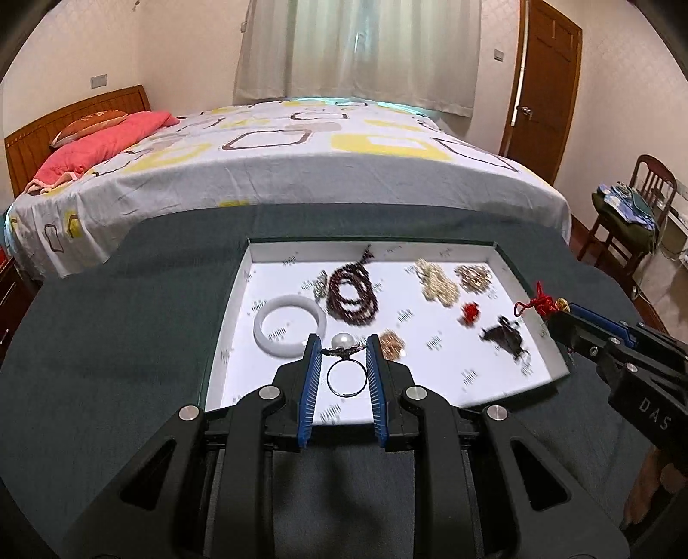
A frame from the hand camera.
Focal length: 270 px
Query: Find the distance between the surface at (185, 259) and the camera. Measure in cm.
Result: 32.5 cm.
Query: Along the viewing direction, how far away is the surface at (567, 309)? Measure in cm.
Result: 12.5 cm.
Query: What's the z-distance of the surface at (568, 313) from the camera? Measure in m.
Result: 0.109 m.
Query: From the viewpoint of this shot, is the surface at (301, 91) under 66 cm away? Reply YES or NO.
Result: NO.
